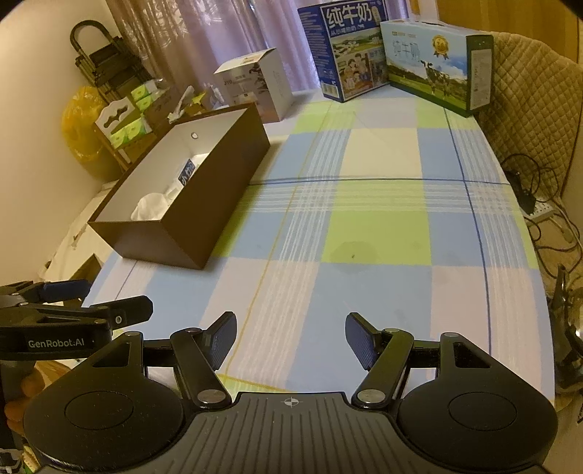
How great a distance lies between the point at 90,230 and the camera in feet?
4.07

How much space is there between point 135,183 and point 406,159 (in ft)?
1.82

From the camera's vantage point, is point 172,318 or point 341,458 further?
point 172,318

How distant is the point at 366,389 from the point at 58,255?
189.1 cm

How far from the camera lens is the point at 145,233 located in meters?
0.37

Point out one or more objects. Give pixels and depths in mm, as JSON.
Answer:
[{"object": "box", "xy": [175, 233], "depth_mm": 353}, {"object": "cloth", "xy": [149, 208], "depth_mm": 503}]

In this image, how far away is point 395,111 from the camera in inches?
21.71

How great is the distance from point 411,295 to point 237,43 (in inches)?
70.03

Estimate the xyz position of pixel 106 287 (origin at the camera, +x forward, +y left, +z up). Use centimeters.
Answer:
(46.1, 37.8, -7.4)

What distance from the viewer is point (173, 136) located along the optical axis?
0.60 meters

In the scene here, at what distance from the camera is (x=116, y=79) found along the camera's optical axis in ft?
4.47

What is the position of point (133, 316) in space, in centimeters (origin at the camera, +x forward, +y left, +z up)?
(16.2, 10.9, -4.5)

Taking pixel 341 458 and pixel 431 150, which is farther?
pixel 431 150

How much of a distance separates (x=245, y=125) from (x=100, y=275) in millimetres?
446

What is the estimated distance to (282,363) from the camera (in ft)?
0.96

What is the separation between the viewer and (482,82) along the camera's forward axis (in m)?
0.41

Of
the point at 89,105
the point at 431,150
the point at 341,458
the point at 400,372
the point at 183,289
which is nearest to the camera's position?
the point at 341,458

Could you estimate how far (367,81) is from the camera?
2.031 ft
